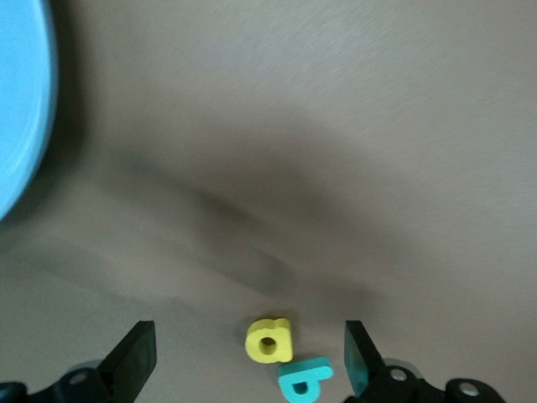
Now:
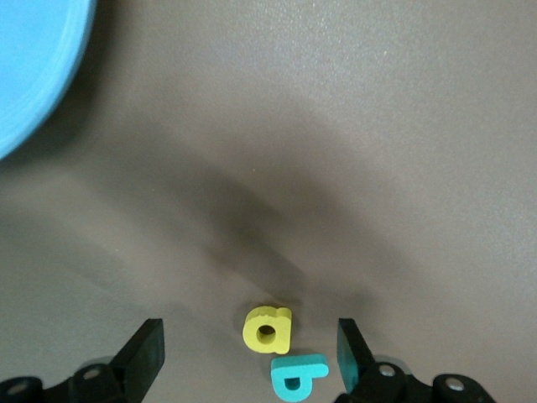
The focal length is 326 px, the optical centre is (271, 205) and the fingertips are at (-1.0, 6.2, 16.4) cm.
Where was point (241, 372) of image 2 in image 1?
[249, 382]
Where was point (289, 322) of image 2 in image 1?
[288, 332]
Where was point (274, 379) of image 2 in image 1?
[282, 385]
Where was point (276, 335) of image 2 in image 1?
[277, 345]
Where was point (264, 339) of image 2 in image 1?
[267, 350]
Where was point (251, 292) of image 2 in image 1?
[249, 307]
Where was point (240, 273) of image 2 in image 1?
[237, 288]
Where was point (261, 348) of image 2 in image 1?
[265, 359]
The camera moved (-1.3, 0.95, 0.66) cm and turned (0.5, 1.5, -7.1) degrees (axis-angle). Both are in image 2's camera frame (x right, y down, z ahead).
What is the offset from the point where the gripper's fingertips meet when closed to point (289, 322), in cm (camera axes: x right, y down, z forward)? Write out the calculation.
In image 1: (288, 332)
Lens distortion: small
Corrected for the turn = (288, 332) rotated by (-0.5, -1.5, 7.1) degrees = (263, 336)
Disparity in x = 263 - 289 = -26 px
Pixels from centre = 263 - 271 = -8 px
Depth = (focal length * move right - pixels from centre * move ahead) / disparity = (326 * (-1.3) - (-8) * 0.66) / (-26) = (-423.8 - (-5.28)) / (-26) = -418.52 / (-26) = 16.1 cm
Right of the camera = (x - centre x) * depth / focal length = (289 - 271) * 16.1 / 326 = 0.9 cm
Down from the camera = (y - centre y) * depth / focal length = (322 - 205) * 16.1 / 326 = 5.8 cm
From the fingertips = (right, down, depth) - fingertips = (0.9, 5.8, 16.1) - (-1.0, 6.2, 16.4) = (1.9, -0.4, -0.3) cm
Between the fingers? yes
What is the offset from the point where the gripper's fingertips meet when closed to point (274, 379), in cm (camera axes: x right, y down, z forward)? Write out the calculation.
In image 1: (282, 385)
Lens distortion: small
Corrected for the turn = (282, 385) rotated by (-0.5, -1.5, 7.1) degrees = (251, 388)
Disparity in x = 251 - 274 = -23 px
Pixels from centre = 251 - 271 = -20 px
Depth = (focal length * move right - pixels from centre * move ahead) / disparity = (326 * (-1.3) - (-20) * 0.66) / (-23) = (-423.8 - (-13.2)) / (-23) = -410.6 / (-23) = 17.9 cm
Right of the camera = (x - centre x) * depth / focal length = (274 - 271) * 17.9 / 326 = 0.2 cm
Down from the camera = (y - centre y) * depth / focal length = (379 - 205) * 17.9 / 326 = 9.6 cm
From the fingertips = (right, down, depth) - fingertips = (0.2, 9.6, 17.9) - (-1.0, 6.2, 16.4) = (1.2, 3.4, 1.5) cm
Between the fingers? no
